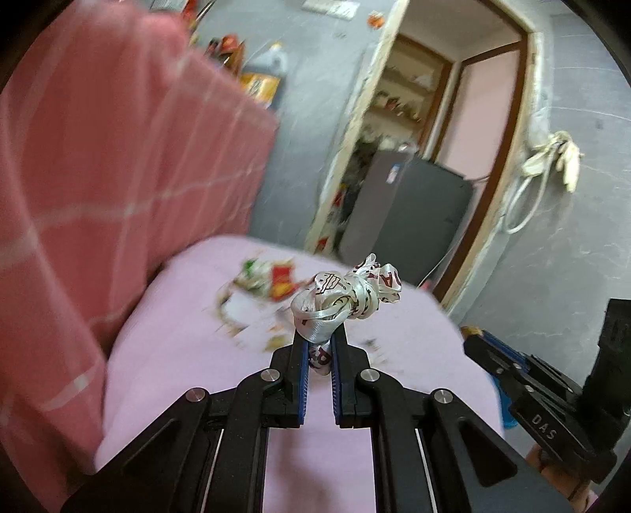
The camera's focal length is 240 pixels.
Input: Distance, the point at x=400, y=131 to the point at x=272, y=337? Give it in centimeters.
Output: Roughly 217.8 cm.
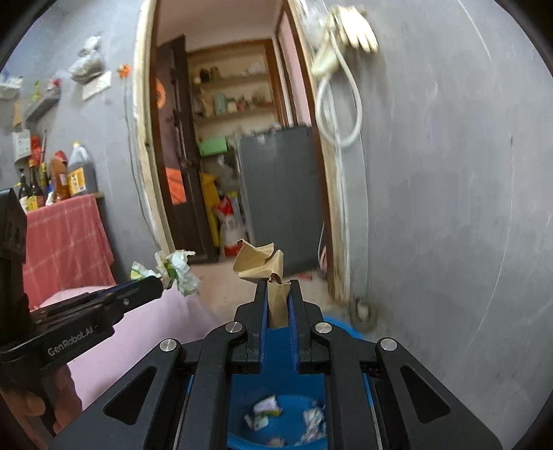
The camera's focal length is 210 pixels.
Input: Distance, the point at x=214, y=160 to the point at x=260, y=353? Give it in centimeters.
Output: Roughly 178.6 cm.
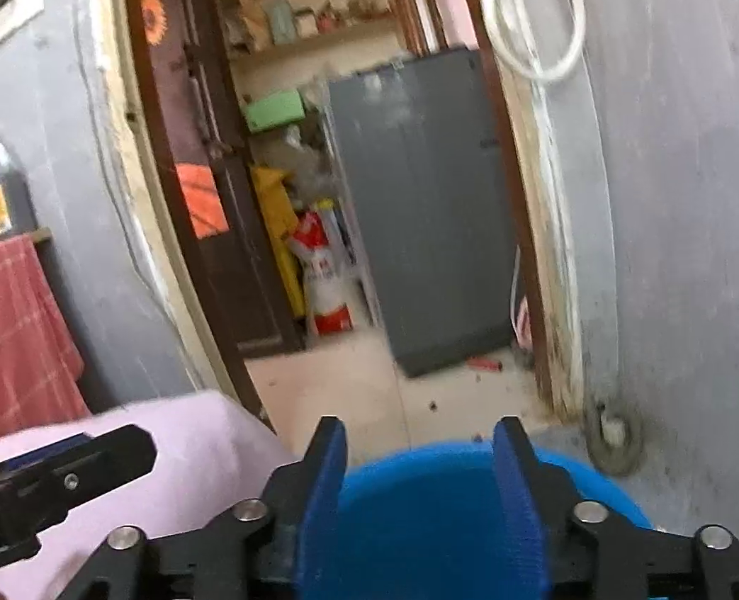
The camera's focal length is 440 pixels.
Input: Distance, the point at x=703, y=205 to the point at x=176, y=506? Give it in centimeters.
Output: Roughly 65.8 cm.
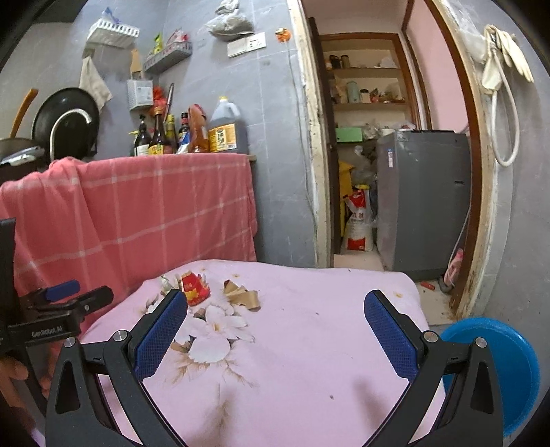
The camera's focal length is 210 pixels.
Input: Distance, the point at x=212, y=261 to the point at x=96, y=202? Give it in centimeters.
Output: Roughly 26.3 cm.
